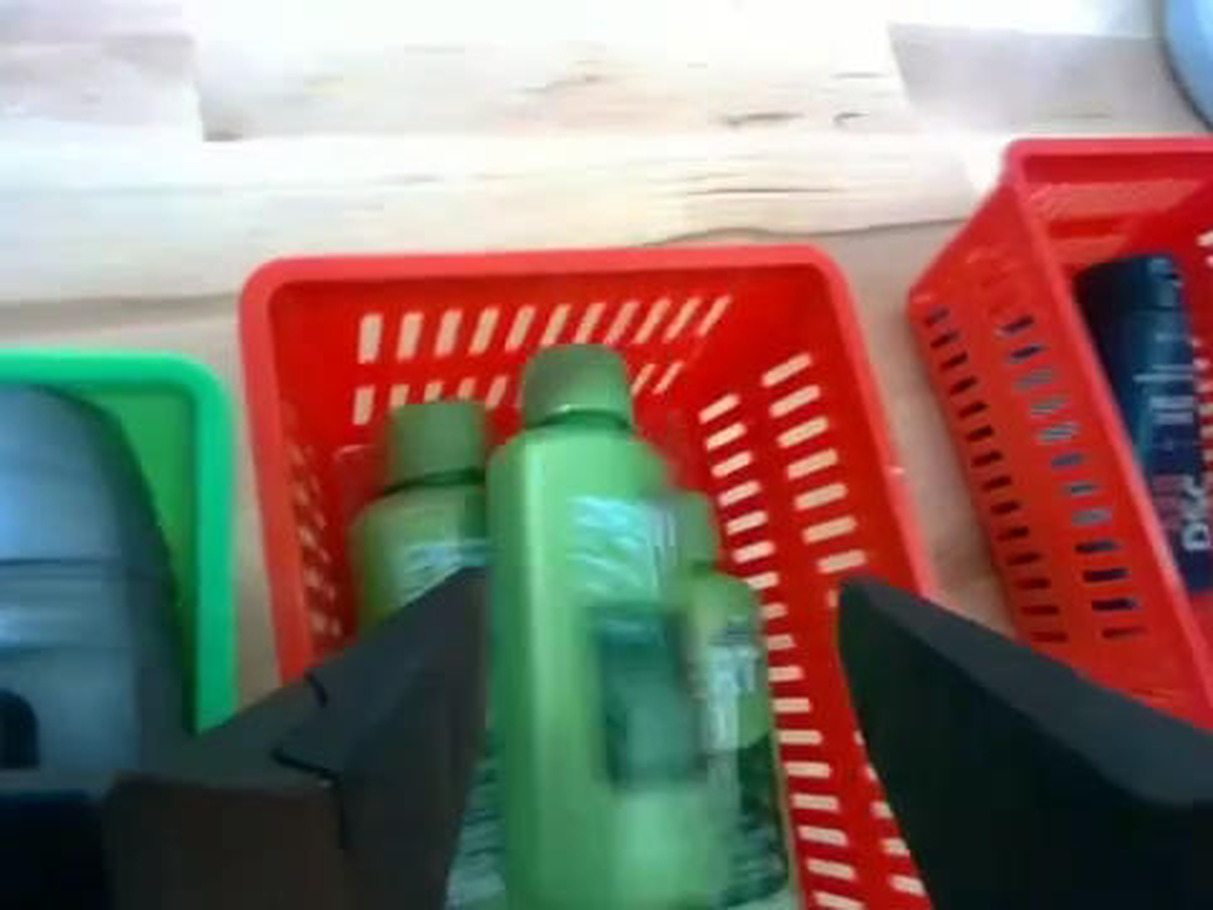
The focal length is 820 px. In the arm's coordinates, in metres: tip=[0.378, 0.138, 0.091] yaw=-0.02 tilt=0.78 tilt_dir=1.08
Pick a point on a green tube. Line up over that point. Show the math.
Green tube: at (587, 658)
Where the gripper would land: (570, 635)
Offset right in the picture ≈ 0.003 m
Offset up in the picture ≈ -0.004 m
Picture right, in the arm's axes = (cos(yaw), sin(yaw)) = (cos(-0.02), sin(-0.02)) = (1.000, -0.020)
Picture up, in the arm's axes = (-sin(yaw), cos(yaw)) = (0.020, 1.000)
Move = offset right * picture right + offset up * picture up = 0.003 * (1.000, -0.020) + (-0.004) * (0.020, 1.000) = (0.003, -0.004) m
Target = tip + move = (0.378, 0.138) + (0.003, -0.004) = (0.381, 0.134) m
Length of the move = sqrt(0.003^2 + (-0.004)^2) = 0.005 m
Lined up before the move (within 0.02 m)? 0.005 < 0.02, so yes
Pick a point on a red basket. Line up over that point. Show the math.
Red basket: at (537, 329)
Where the gripper would land: (570, 635)
Offset right in the picture ≈ -0.006 m
Offset up in the picture ≈ 0.058 m
Picture right, in the arm's axes = (cos(yaw), sin(yaw)) = (cos(-0.02), sin(-0.02)) = (1.000, -0.020)
Picture up, in the arm's axes = (-sin(yaw), cos(yaw)) = (0.020, 1.000)
Move = offset right * picture right + offset up * picture up = -0.006 * (1.000, -0.020) + 0.058 * (0.020, 1.000) = (-0.005, 0.058) m
Target = tip + move = (0.378, 0.138) + (-0.005, 0.058) = (0.373, 0.196) m
Length of the move = sqrt((-0.005)^2 + 0.058^2) = 0.058 m
Lined up before the move (within 0.02 m)? 0.058 >= 0.02, so no
